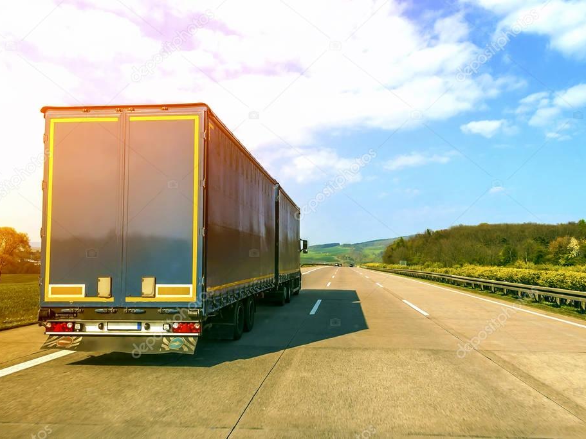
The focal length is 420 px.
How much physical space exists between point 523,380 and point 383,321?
5.93 m

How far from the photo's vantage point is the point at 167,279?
6.26 metres

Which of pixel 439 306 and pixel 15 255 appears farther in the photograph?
pixel 15 255

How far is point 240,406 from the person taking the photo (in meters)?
4.69

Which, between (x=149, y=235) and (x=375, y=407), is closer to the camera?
(x=375, y=407)

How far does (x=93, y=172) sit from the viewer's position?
6.39 m

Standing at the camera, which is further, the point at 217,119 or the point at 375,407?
the point at 217,119

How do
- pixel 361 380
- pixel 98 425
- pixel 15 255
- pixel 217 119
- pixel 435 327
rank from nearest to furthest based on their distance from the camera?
1. pixel 98 425
2. pixel 361 380
3. pixel 217 119
4. pixel 435 327
5. pixel 15 255

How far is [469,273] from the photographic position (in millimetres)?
29594

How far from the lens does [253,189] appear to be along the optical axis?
1010cm

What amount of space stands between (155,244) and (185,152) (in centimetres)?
146

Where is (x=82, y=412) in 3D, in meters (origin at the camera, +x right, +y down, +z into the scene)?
(-2.22, 2.04, 4.46)

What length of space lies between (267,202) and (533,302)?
13095 mm

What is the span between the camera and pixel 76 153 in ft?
21.2

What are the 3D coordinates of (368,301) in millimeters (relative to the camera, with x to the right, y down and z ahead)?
(3193, 3436, 17571)

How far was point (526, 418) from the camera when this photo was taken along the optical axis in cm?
436

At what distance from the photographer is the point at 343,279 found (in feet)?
124

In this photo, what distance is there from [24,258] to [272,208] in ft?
82.9

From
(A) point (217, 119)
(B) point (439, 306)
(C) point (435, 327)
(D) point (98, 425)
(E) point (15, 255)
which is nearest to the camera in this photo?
(D) point (98, 425)

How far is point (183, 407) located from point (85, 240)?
10.2ft

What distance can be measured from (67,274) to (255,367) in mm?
3159

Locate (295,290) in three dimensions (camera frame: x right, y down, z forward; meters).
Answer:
(0.13, 3.42, 20.06)

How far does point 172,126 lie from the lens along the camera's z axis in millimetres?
6401
